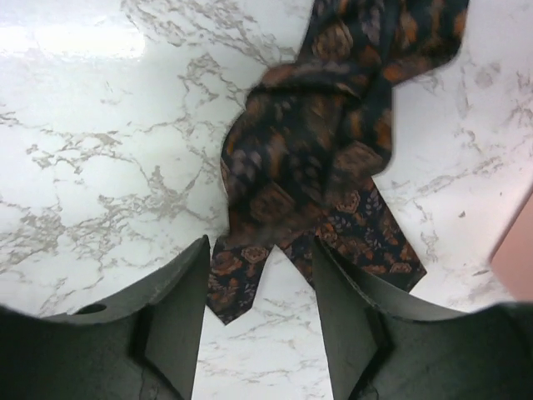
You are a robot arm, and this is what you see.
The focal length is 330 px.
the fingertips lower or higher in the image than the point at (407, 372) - higher
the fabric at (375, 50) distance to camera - 0.14 m
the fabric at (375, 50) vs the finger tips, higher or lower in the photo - higher
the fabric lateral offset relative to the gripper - 0.05 m to the right
